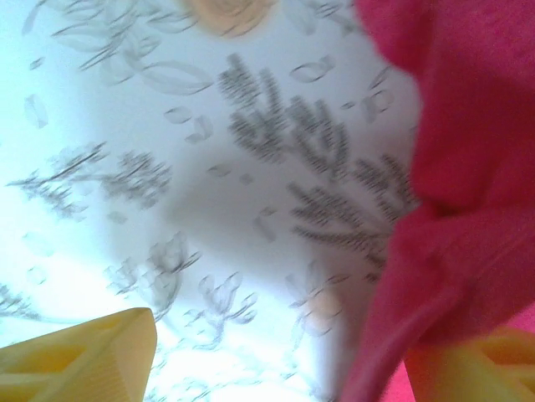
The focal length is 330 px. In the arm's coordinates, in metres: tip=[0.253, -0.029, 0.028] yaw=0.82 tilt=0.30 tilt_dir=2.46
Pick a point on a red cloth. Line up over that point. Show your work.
Red cloth: pixel (460, 274)
Where the gripper would land: (277, 294)
Error right in the image ≈ 0.043 m
Error up in the image ≈ 0.020 m
Image right, in the arm's axes = (cos(yaw), sin(yaw)) = (cos(0.82), sin(0.82)) = (0.682, 0.731)
Image up, in the arm's axes = (-sin(yaw), cos(yaw)) = (-0.731, 0.682)
Move = error right × image right + error up × image up = 0.043 × (0.682, 0.731) + 0.020 × (-0.731, 0.682) = (0.015, 0.045) m
Target = tip + move = (0.253, -0.029) + (0.015, 0.045) = (0.268, 0.016) m
Length of the move = √(0.015² + 0.045²) = 0.047 m
Lined up before the move (within 0.02 m)? 0.047 ≥ 0.02, so no
